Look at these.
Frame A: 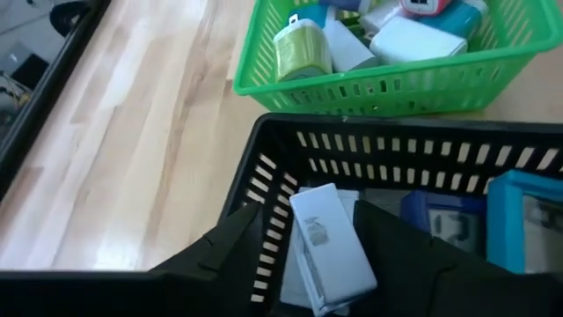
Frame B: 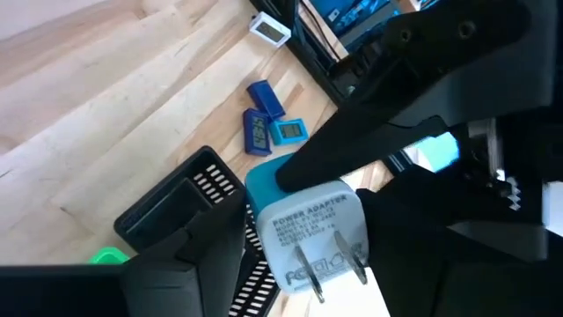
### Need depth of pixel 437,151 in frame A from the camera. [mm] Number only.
124

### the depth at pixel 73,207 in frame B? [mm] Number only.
240

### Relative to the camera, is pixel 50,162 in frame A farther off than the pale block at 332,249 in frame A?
Yes.

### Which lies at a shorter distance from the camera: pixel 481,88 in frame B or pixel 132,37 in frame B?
pixel 481,88 in frame B

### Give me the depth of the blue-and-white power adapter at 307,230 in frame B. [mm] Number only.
84

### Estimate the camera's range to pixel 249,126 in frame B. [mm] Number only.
387

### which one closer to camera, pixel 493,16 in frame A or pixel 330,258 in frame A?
pixel 330,258 in frame A

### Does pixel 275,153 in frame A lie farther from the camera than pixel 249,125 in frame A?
No.

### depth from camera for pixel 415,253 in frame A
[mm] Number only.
67

